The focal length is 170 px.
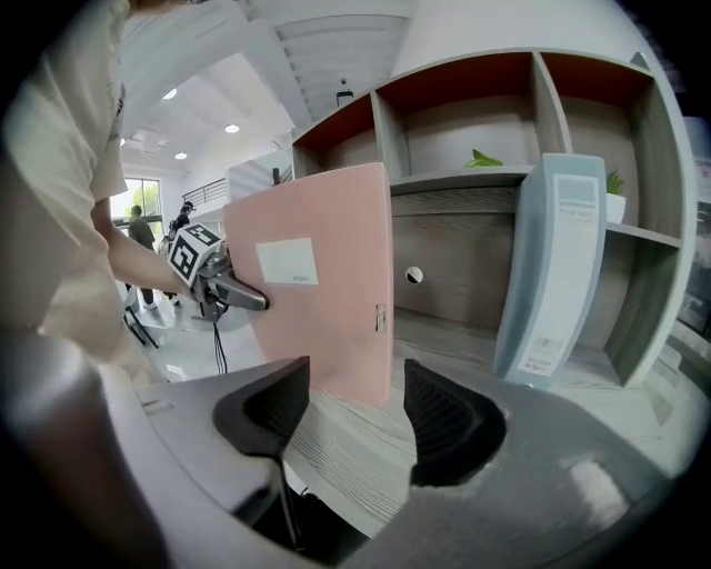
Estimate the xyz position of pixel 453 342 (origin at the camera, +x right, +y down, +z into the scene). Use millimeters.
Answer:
(224, 144, 333)

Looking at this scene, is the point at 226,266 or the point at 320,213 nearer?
the point at 320,213

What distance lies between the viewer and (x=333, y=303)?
0.184 metres

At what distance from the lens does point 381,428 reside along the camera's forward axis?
0.191 meters

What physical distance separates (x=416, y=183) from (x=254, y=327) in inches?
15.06

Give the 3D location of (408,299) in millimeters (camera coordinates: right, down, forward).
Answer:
(163, 62, 490)

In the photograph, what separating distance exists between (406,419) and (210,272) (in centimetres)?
35.8

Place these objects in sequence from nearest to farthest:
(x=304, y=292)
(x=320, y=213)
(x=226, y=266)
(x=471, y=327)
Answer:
(x=320, y=213)
(x=304, y=292)
(x=226, y=266)
(x=471, y=327)

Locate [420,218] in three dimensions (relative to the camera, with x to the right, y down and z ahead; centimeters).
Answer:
(16.6, -15.3, 39.3)

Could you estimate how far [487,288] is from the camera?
1.096 feet

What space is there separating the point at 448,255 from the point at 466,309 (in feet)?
0.486

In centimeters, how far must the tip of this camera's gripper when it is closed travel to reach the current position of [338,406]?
20.0

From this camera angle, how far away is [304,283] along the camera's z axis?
189mm

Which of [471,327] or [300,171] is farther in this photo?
[300,171]

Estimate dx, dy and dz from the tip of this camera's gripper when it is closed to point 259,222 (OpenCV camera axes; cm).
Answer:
(-10.9, -12.2, 7.7)

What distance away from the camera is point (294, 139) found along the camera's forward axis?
408 millimetres

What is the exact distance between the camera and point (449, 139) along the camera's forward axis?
28.5 centimetres

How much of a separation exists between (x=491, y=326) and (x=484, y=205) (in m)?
0.287

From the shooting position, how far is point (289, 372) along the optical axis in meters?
0.072

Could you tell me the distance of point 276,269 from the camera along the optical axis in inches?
7.80

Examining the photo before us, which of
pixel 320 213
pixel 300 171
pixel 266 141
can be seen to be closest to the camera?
pixel 320 213

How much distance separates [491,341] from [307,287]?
405mm

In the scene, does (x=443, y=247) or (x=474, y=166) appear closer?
(x=474, y=166)

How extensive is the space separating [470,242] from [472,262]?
47 mm

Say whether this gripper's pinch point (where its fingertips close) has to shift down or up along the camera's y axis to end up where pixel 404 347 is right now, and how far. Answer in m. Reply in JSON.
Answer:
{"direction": "down", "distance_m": 0.099}

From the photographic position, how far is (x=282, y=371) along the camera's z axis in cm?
7.1

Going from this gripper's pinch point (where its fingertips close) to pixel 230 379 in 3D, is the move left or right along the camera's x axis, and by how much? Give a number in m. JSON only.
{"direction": "left", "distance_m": 0.043}
